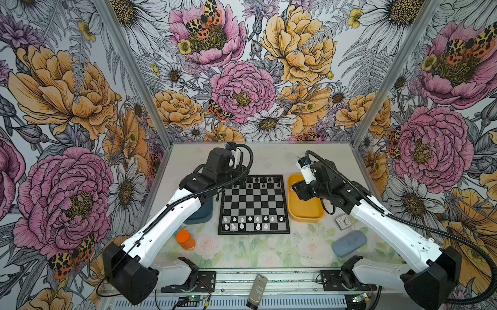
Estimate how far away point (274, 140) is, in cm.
128.0
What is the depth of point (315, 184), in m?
0.66
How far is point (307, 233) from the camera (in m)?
0.87
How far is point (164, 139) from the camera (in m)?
1.21
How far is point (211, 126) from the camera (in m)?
1.18
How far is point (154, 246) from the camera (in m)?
0.42
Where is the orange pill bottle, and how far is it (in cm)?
(186, 241), 76.2 cm
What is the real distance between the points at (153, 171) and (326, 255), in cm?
97.5
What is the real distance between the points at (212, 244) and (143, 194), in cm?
46.0
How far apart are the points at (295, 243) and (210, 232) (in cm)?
38.0
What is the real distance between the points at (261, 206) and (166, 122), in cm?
74.1
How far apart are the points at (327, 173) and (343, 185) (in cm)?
6.8
